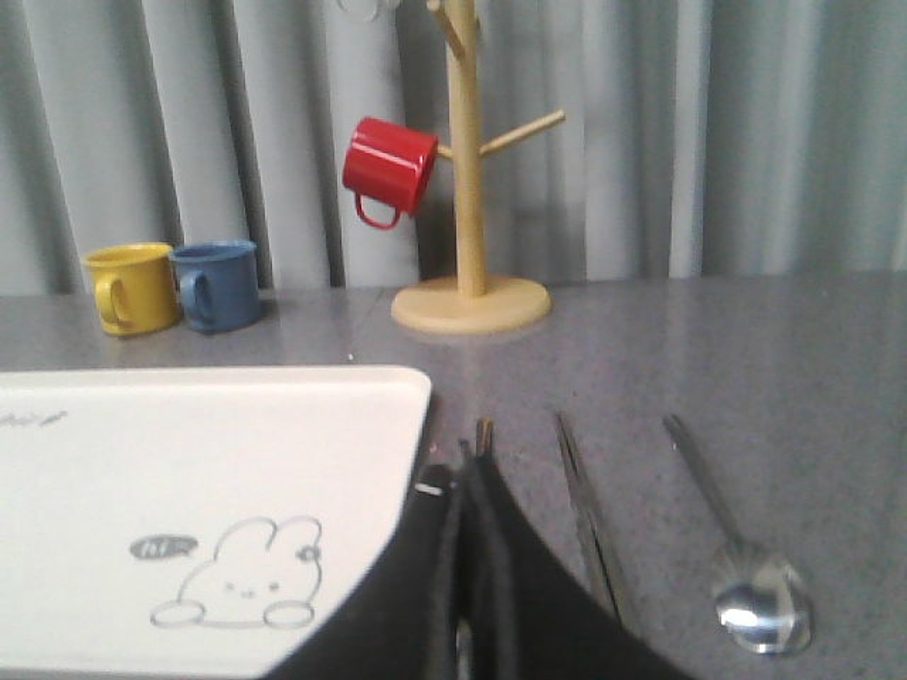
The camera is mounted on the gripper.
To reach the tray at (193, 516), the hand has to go left.
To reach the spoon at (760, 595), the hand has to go right.
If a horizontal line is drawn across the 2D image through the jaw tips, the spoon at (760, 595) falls below it.
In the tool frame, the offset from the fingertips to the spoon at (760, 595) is 120 millimeters right, 129 millimeters down and 127 millimeters forward.
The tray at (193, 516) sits 348 millimeters from the camera.
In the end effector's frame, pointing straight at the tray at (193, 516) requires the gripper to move down.
